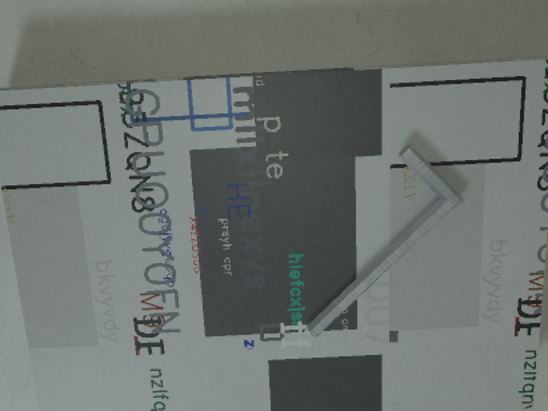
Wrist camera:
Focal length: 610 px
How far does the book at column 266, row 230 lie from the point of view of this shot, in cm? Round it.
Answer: About 26 centimeters
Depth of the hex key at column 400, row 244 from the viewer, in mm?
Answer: About 254 millimeters
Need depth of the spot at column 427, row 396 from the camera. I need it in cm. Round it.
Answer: About 28 centimeters
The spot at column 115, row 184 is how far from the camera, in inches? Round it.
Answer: About 10 inches
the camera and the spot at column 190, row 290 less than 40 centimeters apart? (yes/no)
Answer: Yes
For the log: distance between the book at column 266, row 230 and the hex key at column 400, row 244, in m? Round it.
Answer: About 0.06 meters
